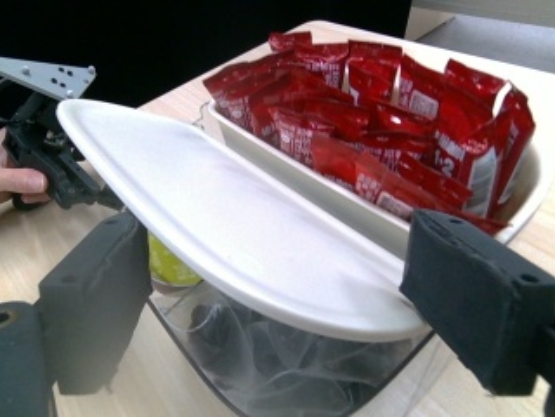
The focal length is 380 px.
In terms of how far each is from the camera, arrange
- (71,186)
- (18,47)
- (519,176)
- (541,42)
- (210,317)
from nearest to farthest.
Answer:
(519,176)
(210,317)
(71,186)
(18,47)
(541,42)

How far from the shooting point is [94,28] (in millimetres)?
824

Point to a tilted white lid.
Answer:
(241, 218)

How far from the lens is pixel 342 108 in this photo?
0.162 meters

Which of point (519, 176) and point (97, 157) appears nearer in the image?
point (97, 157)

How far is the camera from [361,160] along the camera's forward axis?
140 millimetres

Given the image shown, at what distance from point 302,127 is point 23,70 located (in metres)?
0.247

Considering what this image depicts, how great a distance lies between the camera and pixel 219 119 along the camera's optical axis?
20.0cm

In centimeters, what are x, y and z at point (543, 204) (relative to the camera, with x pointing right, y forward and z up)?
(20.3, 30.7, 0.3)

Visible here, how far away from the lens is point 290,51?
0.198 meters

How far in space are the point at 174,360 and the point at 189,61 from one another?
3.074ft

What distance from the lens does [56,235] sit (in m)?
0.352

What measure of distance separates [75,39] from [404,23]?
3.701 ft

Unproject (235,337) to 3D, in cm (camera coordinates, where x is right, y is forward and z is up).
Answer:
(-1.9, 16.7, -5.8)

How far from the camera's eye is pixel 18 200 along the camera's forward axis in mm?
363

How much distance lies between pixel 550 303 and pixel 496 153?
0.268 ft

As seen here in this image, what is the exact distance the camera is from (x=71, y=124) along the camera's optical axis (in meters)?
0.133

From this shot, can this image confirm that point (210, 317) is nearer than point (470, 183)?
No

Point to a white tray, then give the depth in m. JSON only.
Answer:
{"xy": [536, 186], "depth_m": 0.139}
